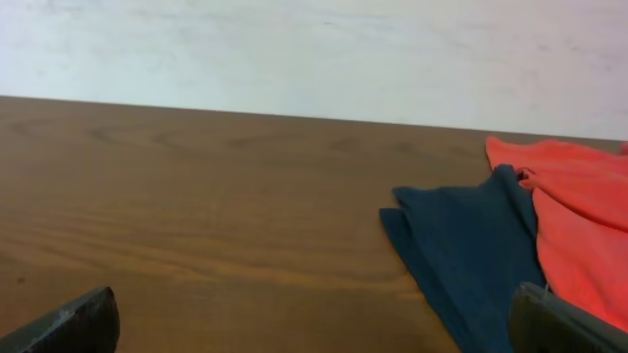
the surface at <432, 302> depth: 0.31m.
direct distance the surface at <423, 63>–the surface at <476, 31>: 0.08m.
depth at the surface at <153, 132>: 0.53m.
the surface at <476, 31> distance to camera: 0.53m.
depth to the surface at <611, 173>: 0.47m.
